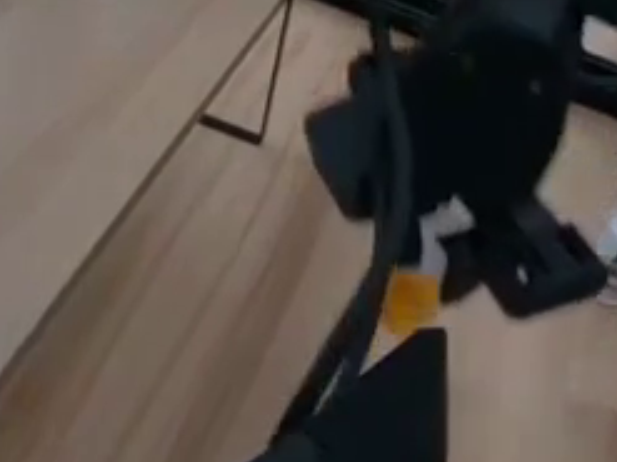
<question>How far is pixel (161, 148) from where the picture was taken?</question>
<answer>Around 43.0 cm</answer>
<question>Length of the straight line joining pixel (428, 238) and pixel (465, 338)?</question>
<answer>Around 16.6 cm</answer>
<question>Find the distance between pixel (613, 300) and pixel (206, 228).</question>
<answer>Around 31.6 cm</answer>
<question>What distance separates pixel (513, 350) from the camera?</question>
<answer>Around 57.2 cm</answer>
